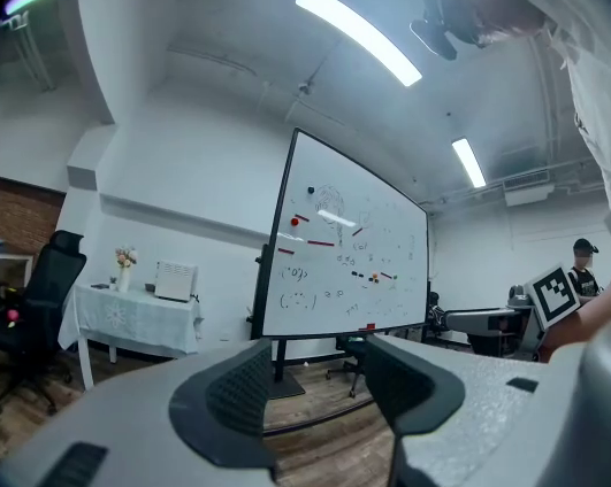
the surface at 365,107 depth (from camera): 225.4 cm.
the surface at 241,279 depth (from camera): 203.0 cm.
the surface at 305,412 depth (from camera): 120.3 cm.
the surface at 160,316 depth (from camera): 100.5 cm.
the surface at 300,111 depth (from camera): 241.0 cm.
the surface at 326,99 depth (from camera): 219.8 cm.
